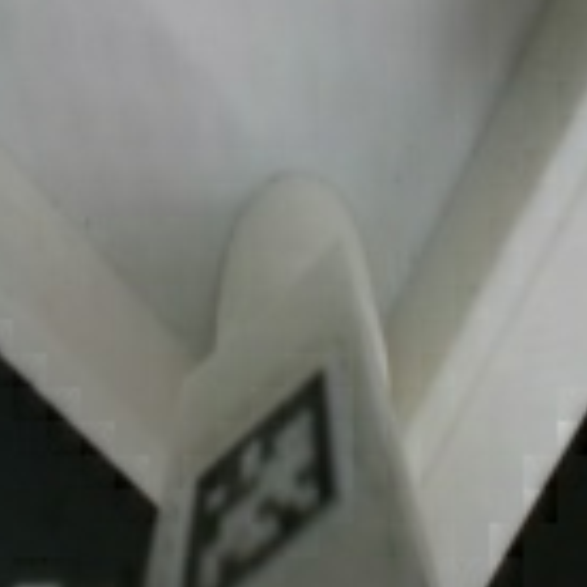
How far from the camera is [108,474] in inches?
6.22

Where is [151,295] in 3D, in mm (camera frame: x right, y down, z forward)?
(-30, 0, 146)

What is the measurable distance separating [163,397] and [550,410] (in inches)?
2.95

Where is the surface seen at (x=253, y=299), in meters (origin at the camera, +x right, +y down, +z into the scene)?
(-0.007, 0.001, 0.123)

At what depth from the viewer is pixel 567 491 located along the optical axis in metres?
0.167

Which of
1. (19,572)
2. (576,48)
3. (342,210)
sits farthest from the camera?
(19,572)

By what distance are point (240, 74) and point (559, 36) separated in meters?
0.063

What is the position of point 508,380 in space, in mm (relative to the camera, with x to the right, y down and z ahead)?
(41, 9, 126)

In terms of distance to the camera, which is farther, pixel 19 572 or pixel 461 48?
pixel 19 572

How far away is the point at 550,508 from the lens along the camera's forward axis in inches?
6.62

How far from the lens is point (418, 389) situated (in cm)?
12.9

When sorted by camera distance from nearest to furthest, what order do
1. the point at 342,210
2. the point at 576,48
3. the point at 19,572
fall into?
the point at 576,48
the point at 342,210
the point at 19,572

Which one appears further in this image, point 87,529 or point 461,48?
point 87,529

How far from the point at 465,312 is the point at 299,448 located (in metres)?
0.057

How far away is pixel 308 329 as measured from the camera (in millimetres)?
102

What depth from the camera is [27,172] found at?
13.8cm

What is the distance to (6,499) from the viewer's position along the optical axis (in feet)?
0.518

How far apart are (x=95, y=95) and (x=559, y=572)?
0.131 metres

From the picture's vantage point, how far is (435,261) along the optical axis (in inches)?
5.52

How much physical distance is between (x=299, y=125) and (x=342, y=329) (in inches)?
1.79

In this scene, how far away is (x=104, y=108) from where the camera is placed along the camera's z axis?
0.136 meters
